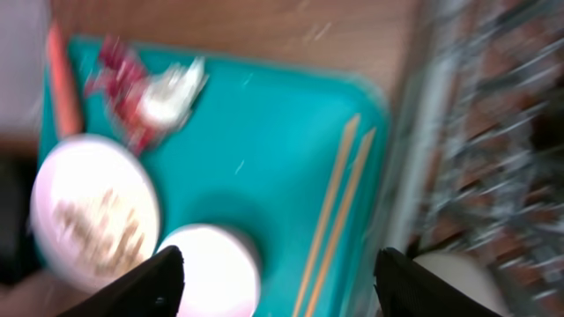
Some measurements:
**Checking: how far is point (553,206) from my camera right now, in centimeters? Format: JSON**
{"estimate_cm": 24.9}

**Looking at this photo, what's the depth of point (403,303), in centimeters? Format: JSON**
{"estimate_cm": 7.7}

**Does point (305,241) lie farther from the camera than point (38,39)? Format: JSON**
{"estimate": false}

**I need to know which is nearer the camera, point (552,140) or point (206,33). Format: JSON**
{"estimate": "point (552,140)"}

**Checking: how far is point (553,206) from point (206,33), in centimeters? Format: JSON**
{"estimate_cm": 37.7}

**Measure point (164,231) to point (305,241), straight line. (in centimeters) Format: JSON**
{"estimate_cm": 17.6}

